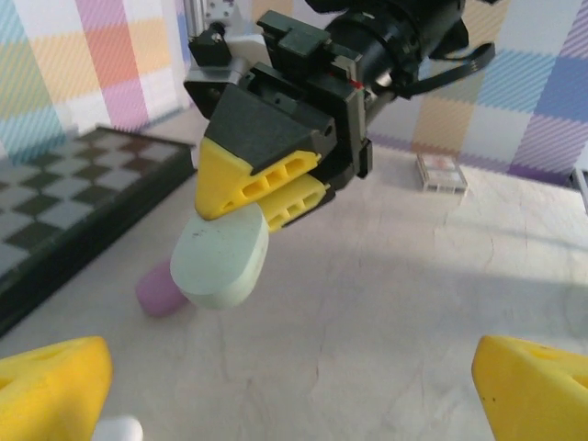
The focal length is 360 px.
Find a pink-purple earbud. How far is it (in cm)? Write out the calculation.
Location: (158, 292)
Endpoints: (150, 271), (169, 314)
Apparent size = sqrt((169 - 150)^2 + (314 - 271)^2) = 47 px
True size: about 4.4 cm
Depth = focal length * true size / apparent size = 360 * 4.4 / 47 = 33.7 cm
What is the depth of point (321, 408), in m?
0.266
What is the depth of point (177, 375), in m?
0.283
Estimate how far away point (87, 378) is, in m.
0.085
